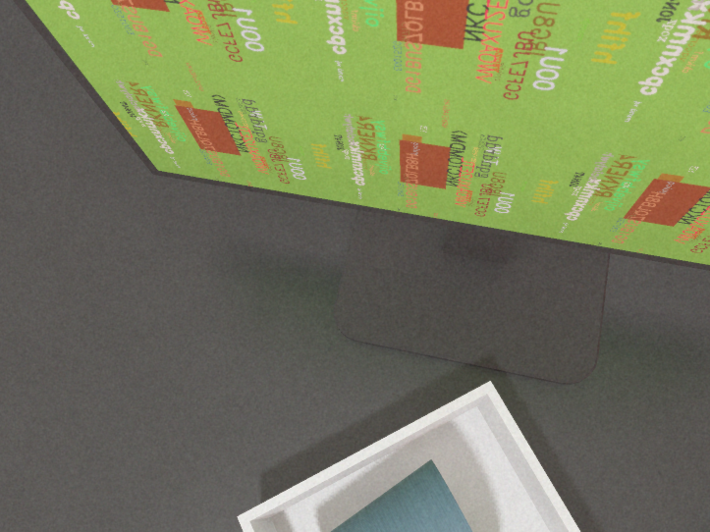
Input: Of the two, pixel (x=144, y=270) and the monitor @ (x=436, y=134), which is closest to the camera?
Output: monitor @ (x=436, y=134)
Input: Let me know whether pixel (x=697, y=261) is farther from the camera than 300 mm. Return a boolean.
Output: True
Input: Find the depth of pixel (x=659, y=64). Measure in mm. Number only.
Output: 272
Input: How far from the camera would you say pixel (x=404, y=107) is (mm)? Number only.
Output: 343
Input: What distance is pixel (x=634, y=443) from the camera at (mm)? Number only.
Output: 506
